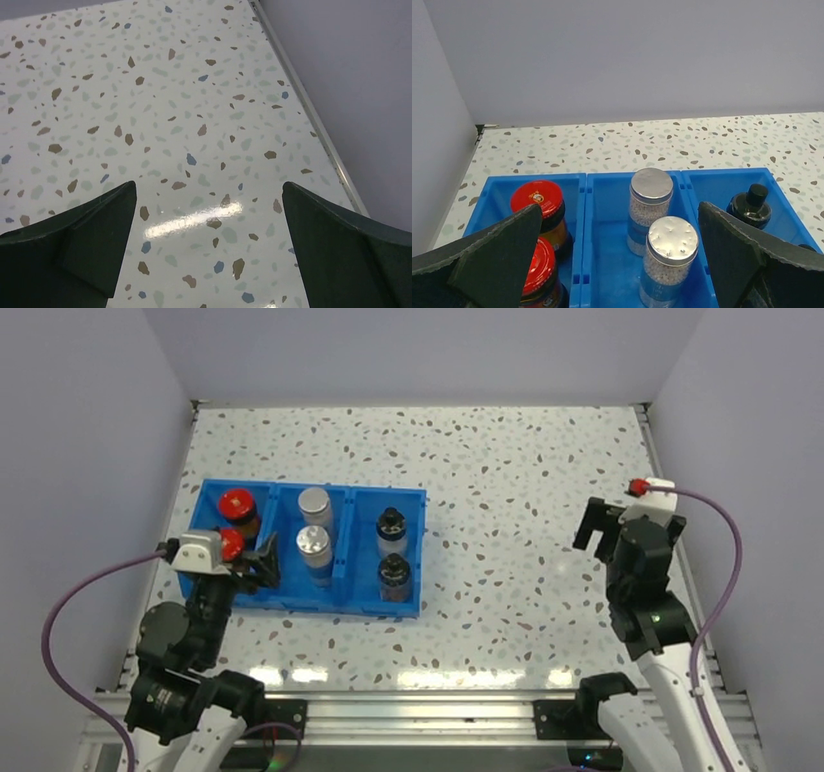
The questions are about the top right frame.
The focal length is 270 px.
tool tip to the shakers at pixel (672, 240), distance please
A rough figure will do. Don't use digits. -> Sixteen centimetres.
